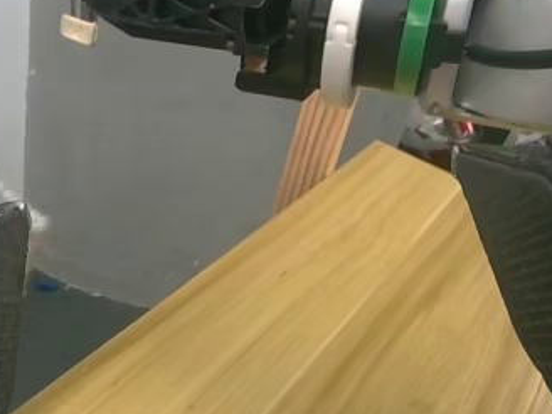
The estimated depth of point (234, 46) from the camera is 0.25 m.
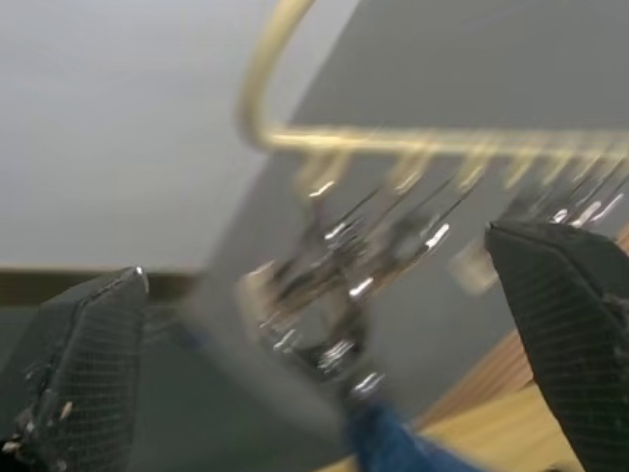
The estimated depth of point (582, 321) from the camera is 0.08 m.
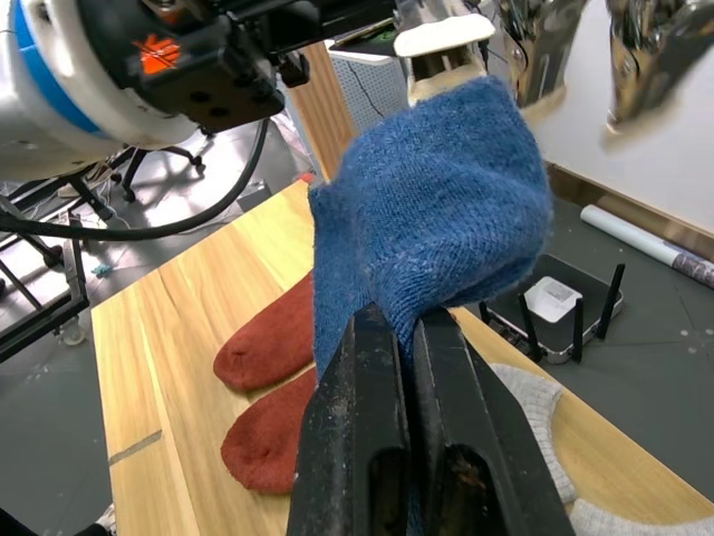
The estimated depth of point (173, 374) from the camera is 0.40 m.
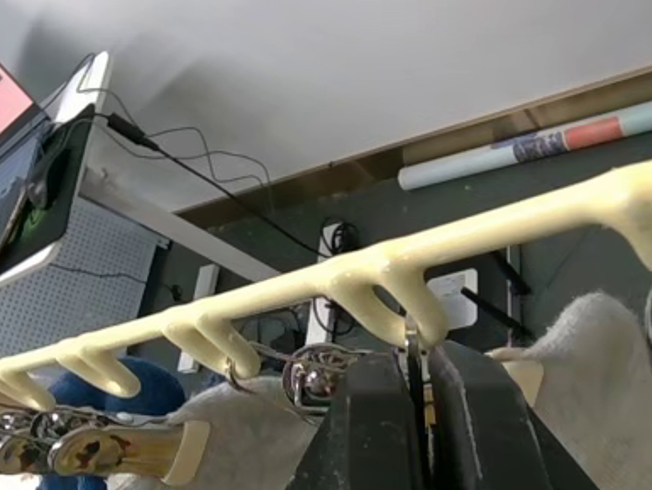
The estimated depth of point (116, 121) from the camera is 1.05 m.
